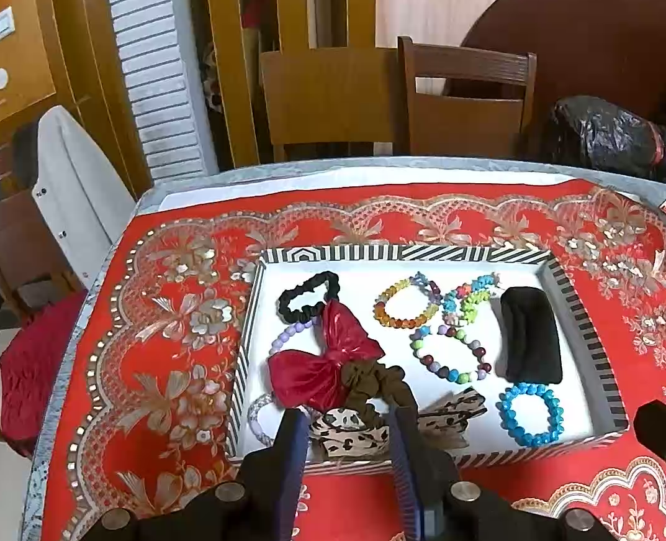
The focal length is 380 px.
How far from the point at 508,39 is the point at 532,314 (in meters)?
0.984

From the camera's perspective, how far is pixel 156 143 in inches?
40.64

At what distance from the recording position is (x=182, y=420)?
0.297 meters

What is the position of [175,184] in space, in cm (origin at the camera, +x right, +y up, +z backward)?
(-27.0, 15.4, -61.1)

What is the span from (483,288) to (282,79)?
79.6 centimetres

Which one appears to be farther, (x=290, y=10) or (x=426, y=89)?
(x=426, y=89)

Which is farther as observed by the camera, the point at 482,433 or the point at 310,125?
the point at 310,125

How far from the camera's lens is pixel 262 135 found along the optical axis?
1.089m

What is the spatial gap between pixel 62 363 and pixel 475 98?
1.106m

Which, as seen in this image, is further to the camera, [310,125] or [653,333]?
[310,125]

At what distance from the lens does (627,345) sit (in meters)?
0.330

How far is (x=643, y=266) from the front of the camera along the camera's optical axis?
1.401 ft

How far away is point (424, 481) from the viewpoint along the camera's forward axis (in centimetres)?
7.7

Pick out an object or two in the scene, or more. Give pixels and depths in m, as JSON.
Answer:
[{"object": "brown scrunchie", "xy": [380, 383], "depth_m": 0.296}, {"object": "leopard-print bow", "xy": [349, 433], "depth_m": 0.243}, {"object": "red floral tablecloth", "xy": [629, 290], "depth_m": 0.392}, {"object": "striped-rim tray", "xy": [585, 333], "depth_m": 0.315}]

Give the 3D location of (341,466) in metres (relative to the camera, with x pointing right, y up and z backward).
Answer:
(0.005, -0.134, -0.238)

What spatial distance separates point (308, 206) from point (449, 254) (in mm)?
217

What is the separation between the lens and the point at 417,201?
20.91 inches

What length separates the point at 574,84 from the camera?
2.859 feet
